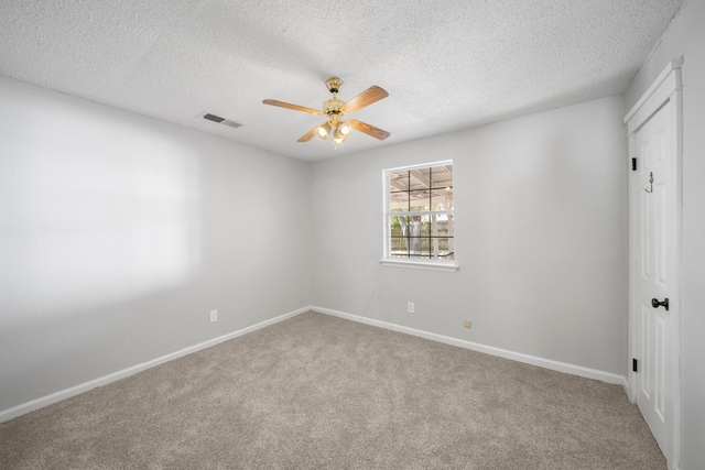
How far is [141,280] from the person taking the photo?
8.86ft

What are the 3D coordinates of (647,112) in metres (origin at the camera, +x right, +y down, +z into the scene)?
(1.95, -0.81, 1.80)

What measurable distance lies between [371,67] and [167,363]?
3.34 metres

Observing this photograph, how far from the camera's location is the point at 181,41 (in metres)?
1.66

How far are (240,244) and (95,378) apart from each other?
182 cm

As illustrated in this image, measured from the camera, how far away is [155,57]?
182 centimetres

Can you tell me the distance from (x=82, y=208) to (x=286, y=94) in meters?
2.03

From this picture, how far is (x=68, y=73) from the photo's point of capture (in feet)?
6.52

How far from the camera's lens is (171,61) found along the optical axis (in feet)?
6.09

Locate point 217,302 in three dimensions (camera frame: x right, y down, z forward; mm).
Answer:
(-1649, 821, 3326)

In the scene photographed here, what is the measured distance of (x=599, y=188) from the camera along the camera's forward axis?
239cm

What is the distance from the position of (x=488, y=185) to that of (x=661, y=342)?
181 centimetres

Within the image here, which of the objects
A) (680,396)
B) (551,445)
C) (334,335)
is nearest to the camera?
(680,396)

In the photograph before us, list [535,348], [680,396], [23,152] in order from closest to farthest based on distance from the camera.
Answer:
[680,396]
[23,152]
[535,348]

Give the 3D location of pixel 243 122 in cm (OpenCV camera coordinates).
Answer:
(-116, -120, 292)

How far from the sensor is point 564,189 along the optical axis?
2547mm

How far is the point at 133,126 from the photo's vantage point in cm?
265

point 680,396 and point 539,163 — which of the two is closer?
point 680,396

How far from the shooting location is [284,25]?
152cm

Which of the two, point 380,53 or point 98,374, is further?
point 98,374

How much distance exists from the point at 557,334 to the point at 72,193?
453cm

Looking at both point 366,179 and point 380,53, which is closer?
point 380,53

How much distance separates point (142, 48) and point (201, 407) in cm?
254
